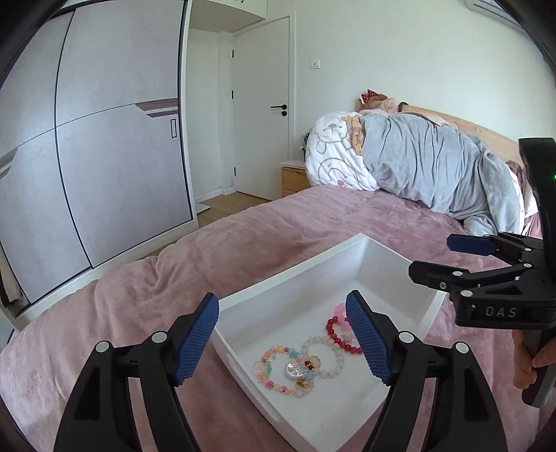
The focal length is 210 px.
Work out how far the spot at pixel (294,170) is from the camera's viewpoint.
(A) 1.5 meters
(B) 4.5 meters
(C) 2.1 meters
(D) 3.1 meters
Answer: A
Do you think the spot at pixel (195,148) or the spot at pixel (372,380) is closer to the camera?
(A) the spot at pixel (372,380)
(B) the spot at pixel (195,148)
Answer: A
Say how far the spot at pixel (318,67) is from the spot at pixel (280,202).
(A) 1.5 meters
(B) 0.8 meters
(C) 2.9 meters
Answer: A
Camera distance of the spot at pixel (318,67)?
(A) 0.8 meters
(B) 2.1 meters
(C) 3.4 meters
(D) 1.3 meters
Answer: D
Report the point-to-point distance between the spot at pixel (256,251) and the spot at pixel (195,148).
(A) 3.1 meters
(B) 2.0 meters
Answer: B
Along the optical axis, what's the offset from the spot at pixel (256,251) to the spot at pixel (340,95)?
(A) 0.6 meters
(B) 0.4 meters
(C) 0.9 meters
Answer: C
